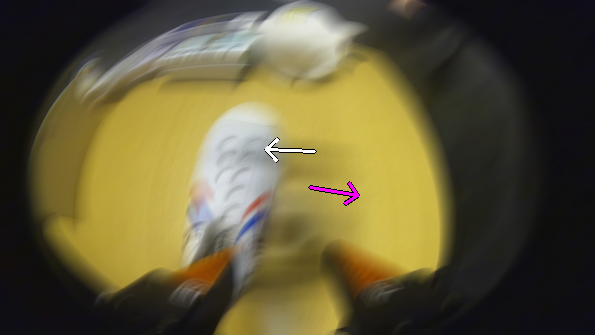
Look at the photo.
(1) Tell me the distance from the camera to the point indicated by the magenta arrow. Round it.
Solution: roughly 22 centimeters
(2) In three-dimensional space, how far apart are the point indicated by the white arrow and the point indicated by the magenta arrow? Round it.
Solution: roughly 14 centimeters
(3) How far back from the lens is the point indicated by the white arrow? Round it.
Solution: roughly 17 centimeters
